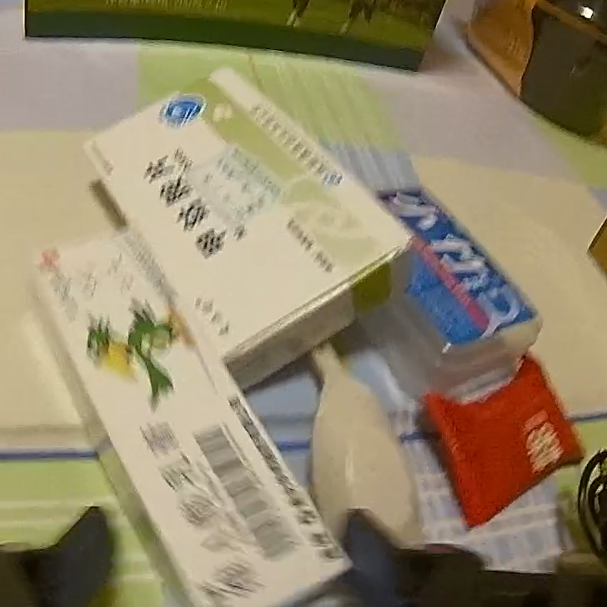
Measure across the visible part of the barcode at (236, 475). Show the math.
Real size ≈ 3.7 cm
Endpoints: (208, 430), (284, 554)
Size in the image = √((284 − 208)² + (554 − 430)²) = 145 px
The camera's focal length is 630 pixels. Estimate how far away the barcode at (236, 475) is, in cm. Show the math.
Depth = focal length × real size ÷ size in the image = 630 × 3.7 ÷ 145 = 16.1 cm
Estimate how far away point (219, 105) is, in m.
0.222
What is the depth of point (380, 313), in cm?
20.8
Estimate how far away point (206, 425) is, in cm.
15.8
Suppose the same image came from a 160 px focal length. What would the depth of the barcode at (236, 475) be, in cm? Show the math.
Depth = focal length × real size ÷ size in the image = 160 × 3.7 ÷ 145 = 4.1 cm
